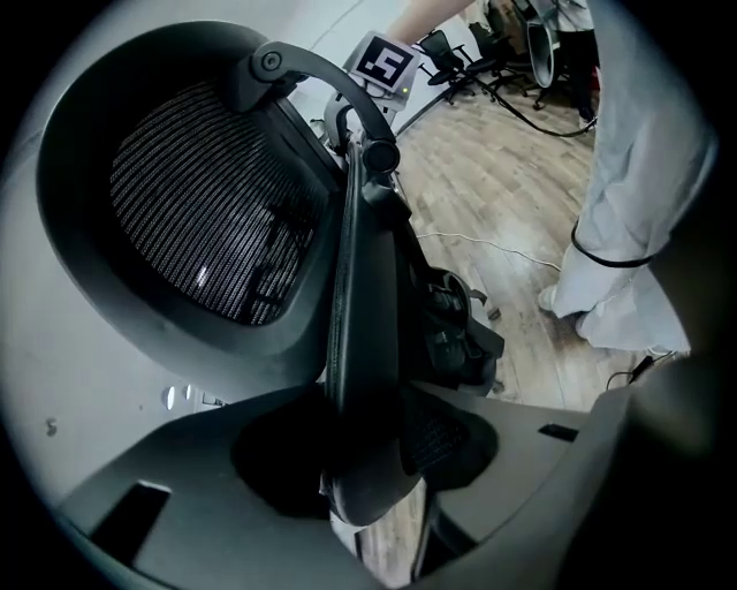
Question: What's the camera depth reading for the spot at pixel [412, 145]?
A) 205.3 cm
B) 688.1 cm
C) 375.8 cm
D) 112.1 cm
Answer: A

Question: Tell me if the spot at pixel [446, 257] is nearer to the camera than 50 cm.
A) Yes
B) No
Answer: B

Question: Find the depth of the spot at pixel [510, 239].
A) 85.6 cm
B) 44.8 cm
Answer: A

Question: So how far away from us is the spot at pixel [523, 221] in this picture?
A) 113.6 cm
B) 81.1 cm
C) 159.1 cm
D) 57.9 cm
Answer: B

Question: What is the distance between the camera and the spot at pixel [480, 234]?
A) 52.9 cm
B) 102.1 cm
Answer: B

Question: Has the spot at pixel [492, 201] got more than 41 cm of space between it and the camera?
A) Yes
B) No
Answer: A

Question: Depth to the spot at pixel [447, 259], please.
A) 66.9 cm
B) 117.1 cm
Answer: B

